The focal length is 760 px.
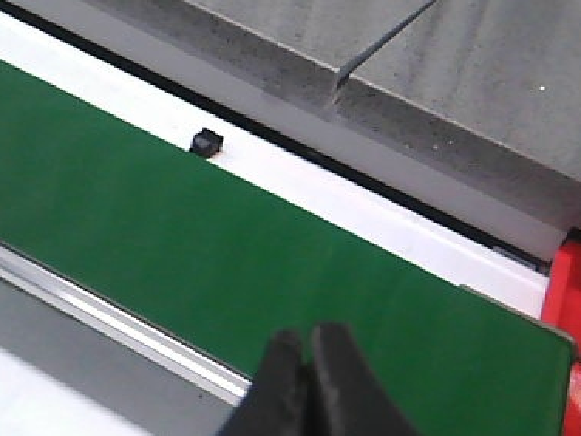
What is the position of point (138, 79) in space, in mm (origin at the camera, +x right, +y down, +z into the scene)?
(-144, -131, 720)

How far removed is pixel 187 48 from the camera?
677 mm

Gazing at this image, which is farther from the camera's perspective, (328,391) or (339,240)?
(339,240)

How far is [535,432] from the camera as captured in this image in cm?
39.6

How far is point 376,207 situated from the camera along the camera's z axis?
2.160 feet

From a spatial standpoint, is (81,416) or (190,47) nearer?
(81,416)

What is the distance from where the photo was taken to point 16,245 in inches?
15.75

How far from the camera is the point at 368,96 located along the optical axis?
2.051ft

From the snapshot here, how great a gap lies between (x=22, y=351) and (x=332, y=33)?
1.312 feet

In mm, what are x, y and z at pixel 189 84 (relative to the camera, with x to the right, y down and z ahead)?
(-94, -125, 705)

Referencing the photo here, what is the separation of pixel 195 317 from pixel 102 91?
0.358 metres

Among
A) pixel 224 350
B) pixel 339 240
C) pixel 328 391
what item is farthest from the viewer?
pixel 339 240

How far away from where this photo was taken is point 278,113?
67.9 centimetres

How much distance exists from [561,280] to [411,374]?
236mm

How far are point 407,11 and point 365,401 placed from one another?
0.762 m

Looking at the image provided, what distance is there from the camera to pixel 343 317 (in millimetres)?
423

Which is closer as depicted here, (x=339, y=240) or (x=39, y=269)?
(x=39, y=269)

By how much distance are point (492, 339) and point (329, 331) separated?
13.86 inches

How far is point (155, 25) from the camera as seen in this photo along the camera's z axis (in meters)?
0.678

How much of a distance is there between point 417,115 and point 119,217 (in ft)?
0.925

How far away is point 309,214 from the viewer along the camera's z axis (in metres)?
0.491

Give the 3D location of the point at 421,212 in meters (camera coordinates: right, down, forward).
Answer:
(0.115, -0.005, 0.669)

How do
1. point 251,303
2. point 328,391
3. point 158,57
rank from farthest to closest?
1. point 158,57
2. point 251,303
3. point 328,391
